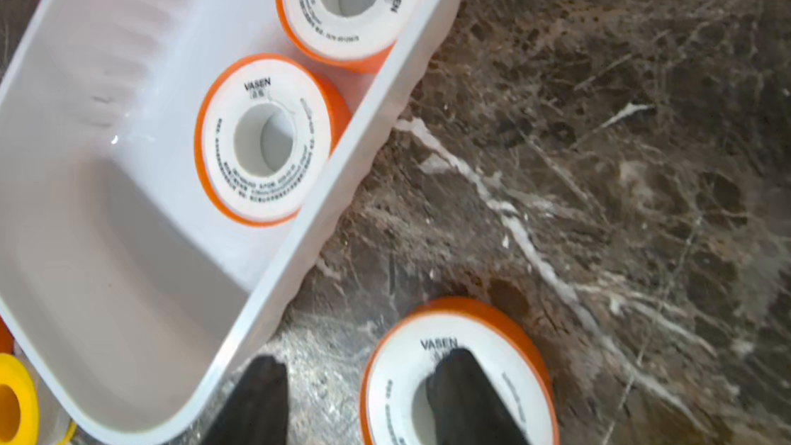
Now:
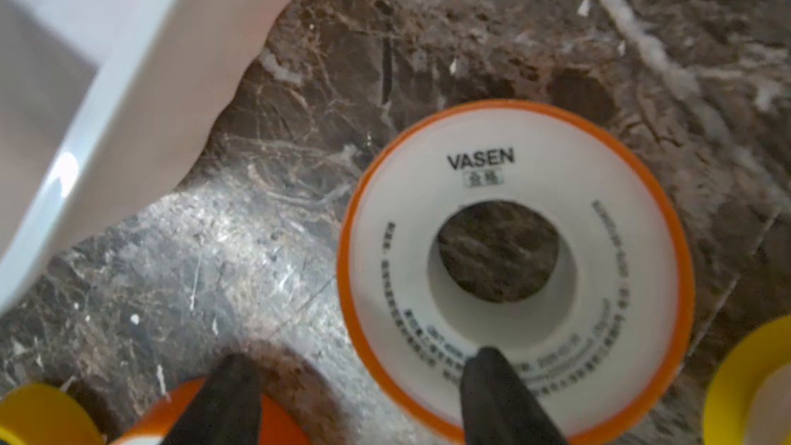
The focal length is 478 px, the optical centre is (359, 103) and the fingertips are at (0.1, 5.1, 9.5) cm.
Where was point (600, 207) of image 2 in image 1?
[507, 379]
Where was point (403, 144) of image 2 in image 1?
[397, 330]
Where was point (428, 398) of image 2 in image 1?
out of view
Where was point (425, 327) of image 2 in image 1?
out of view
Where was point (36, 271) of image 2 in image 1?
[200, 411]
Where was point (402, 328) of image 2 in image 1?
out of view
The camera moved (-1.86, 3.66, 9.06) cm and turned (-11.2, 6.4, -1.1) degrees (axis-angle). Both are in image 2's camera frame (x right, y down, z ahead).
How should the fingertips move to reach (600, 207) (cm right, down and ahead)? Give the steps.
Same point in image 1: (507, 379)
Lens distortion: small
With the camera's turn undone = (507, 379) rotated by (11.2, -6.4, 1.1) degrees = (436, 262)
Parallax in x = 436 - 600 = -164 px
Pixels from centre = 436 - 359 = 77 px
Depth = (focal length · move right - pixels from centre · move ahead) / parallax = (478 · (-1.86) - 77 · 9.06) / (-164) = (-889.08 - 697.62) / (-164) = -1586.7 / (-164) = 9.7 cm
Right of the camera = (x - centre x) · depth / focal length = (600 - 359) · 9.7 / 478 = 4.9 cm
Down from the camera = (y - centre y) · depth / focal length = (207 - 103) · 9.7 / 478 = 2.1 cm
From the fingertips = (right, down, depth) - fingertips = (4.9, 2.1, 9.7) - (0.1, 5.1, 9.5) = (4.8, -3.0, 0.2) cm
Between the fingers? no
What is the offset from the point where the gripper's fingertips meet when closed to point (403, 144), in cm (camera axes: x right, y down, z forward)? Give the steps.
Same point in image 1: (397, 330)
Lens distortion: small, but non-square pixels can throw off triangulation
Depth ≈ 10.6 cm
Right of the camera = (x - centre x) · depth / focal length = (403 - 359) · 10.6 / 478 = 1.0 cm
Down from the camera = (y - centre y) · depth / focal length = (144 - 103) · 10.6 / 478 = 0.9 cm
From the fingertips = (right, down, depth) - fingertips = (1.0, 0.9, 10.6) - (0.1, 5.1, 9.5) = (0.9, -4.2, 1.1) cm
Between the fingers? no
